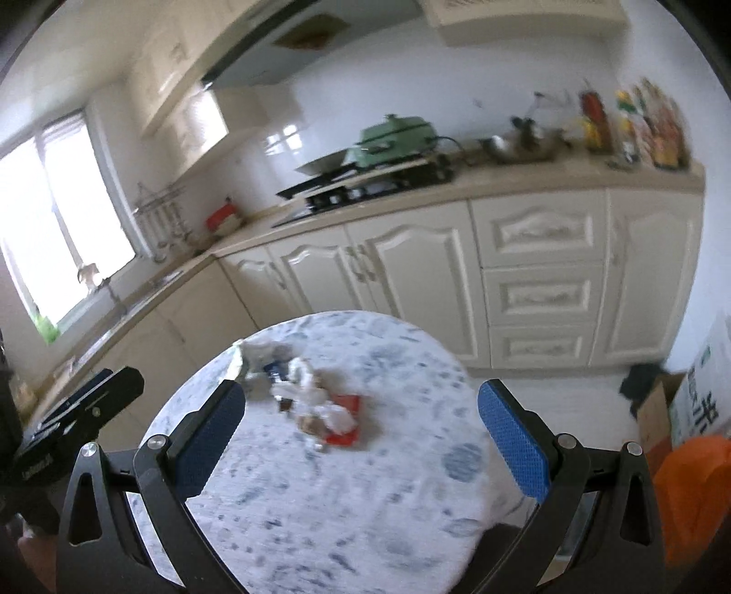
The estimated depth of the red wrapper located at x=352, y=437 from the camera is 27.0 centimeters.
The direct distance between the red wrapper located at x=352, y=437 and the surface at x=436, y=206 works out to 63.8 centimeters.
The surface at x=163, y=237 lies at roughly 147.4 centimeters from the camera.
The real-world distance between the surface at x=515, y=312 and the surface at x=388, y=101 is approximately 103.3 centimeters.
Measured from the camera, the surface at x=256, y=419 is 34.3 centimeters away.
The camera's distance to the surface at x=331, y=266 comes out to 101.1 centimeters.
